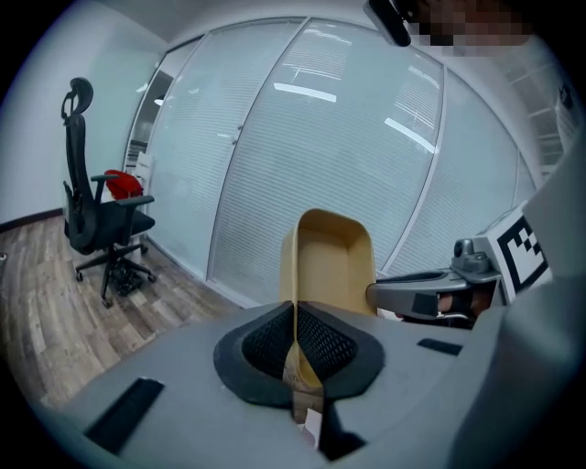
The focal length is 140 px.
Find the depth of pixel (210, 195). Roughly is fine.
Roughly 783 millimeters from the viewpoint.
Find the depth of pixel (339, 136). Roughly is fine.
The camera is 582 millimeters from pixel (339, 136).
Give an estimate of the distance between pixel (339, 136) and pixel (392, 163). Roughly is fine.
Around 298 millimeters.
